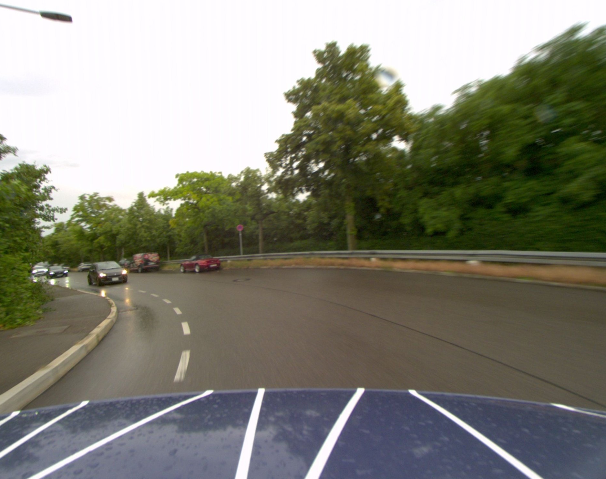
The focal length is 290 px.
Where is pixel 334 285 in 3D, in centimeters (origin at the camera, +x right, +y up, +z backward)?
(103, -161, -1057)

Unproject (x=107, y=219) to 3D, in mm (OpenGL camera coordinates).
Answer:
(-27786, 2890, -37968)

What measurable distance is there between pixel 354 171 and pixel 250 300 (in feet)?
31.2

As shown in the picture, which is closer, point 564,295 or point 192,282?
point 564,295

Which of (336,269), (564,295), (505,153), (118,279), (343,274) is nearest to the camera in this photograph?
(564,295)

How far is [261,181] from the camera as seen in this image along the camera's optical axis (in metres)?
19.3

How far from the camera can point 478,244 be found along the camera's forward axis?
43.0 feet

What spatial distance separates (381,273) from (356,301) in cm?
470

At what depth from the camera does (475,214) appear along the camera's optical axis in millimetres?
13562

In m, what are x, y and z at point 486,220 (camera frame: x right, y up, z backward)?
(7.50, 0.78, -13.55)

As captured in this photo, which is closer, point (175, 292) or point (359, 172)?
point (175, 292)

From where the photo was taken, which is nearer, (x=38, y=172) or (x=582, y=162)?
(x=38, y=172)

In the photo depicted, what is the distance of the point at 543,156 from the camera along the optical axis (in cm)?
1197

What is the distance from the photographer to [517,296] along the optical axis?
7719 millimetres

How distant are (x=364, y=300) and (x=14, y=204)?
9164 mm

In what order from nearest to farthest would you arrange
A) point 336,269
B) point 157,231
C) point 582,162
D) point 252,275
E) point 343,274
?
1. point 582,162
2. point 343,274
3. point 336,269
4. point 252,275
5. point 157,231

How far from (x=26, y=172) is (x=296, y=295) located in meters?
8.45

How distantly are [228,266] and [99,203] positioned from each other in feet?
121

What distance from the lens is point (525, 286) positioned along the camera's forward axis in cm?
830

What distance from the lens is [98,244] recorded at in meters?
42.4

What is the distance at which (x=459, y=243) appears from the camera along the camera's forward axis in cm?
1390

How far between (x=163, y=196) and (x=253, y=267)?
9.59 metres

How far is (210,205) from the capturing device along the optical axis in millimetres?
21065
